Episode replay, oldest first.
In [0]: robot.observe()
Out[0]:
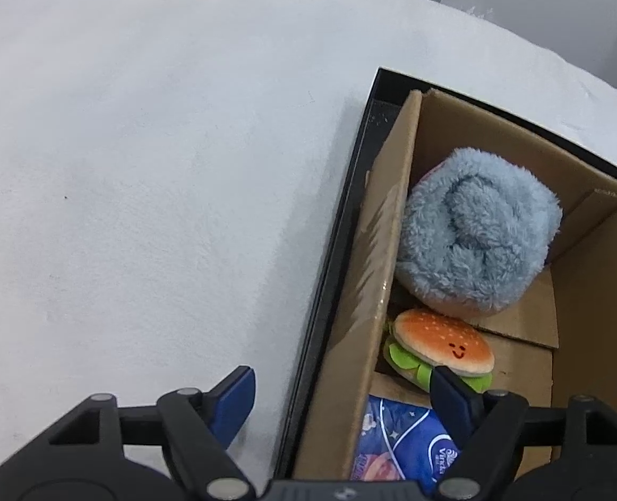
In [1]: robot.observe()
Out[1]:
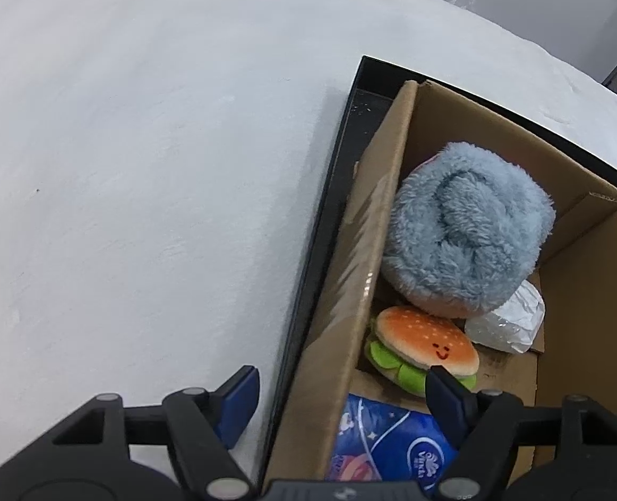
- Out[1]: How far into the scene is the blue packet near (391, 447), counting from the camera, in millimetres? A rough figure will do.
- 147 mm.
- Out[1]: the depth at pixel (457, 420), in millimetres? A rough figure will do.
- I'd estimate 96 mm.
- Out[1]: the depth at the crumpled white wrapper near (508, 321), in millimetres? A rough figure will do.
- Close to 180 mm.
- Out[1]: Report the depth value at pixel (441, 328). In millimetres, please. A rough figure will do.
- The depth is 171 mm.
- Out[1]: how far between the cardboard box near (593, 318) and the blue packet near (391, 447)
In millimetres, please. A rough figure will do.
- About 133 mm apart.
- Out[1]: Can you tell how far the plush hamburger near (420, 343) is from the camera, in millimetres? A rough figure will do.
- Close to 160 mm.
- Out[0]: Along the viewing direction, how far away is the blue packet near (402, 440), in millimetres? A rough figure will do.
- I'd estimate 152 mm.
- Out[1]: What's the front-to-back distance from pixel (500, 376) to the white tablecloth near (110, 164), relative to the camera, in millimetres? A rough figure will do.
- About 31 mm.
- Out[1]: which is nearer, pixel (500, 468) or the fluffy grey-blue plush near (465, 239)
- Pixel (500, 468) is closer to the camera.
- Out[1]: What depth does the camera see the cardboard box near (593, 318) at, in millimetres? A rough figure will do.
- Depth: 175 mm.
